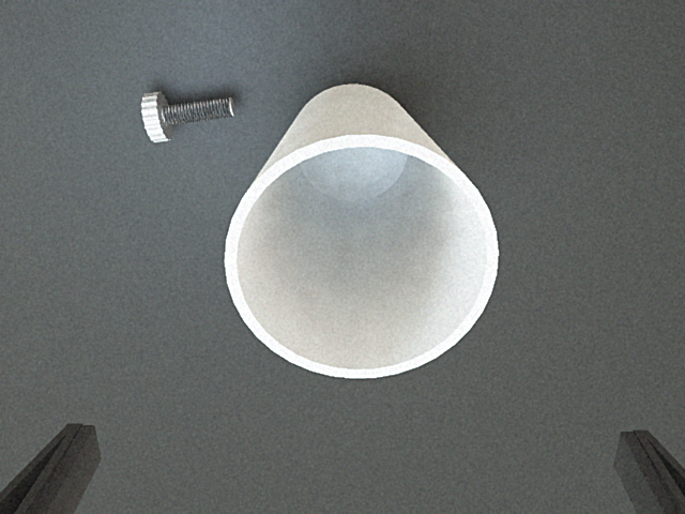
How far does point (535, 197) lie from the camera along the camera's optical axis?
0.960 ft

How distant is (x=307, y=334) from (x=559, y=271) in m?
0.15

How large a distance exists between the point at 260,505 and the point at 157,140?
0.710 ft

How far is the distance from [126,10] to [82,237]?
0.331 ft

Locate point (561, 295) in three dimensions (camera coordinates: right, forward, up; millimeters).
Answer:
(104, 315, -18)

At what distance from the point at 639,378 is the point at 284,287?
21.6 centimetres

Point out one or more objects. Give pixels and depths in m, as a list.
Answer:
- cup [360, 241]: 0.260 m
- bolt [180, 114]: 0.263 m

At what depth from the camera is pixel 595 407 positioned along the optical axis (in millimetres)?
346

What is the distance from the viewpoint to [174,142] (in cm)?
28.0

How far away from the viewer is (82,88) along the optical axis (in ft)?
0.89

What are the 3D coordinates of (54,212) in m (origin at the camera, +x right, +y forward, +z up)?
(-0.126, 0.294, 0.019)

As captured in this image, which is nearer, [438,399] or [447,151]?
[447,151]

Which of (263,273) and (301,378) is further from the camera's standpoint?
(301,378)

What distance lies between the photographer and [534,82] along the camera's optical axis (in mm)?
270

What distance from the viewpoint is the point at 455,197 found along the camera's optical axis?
0.21m

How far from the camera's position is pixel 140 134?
0.28 metres

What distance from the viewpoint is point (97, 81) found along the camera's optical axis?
269 mm
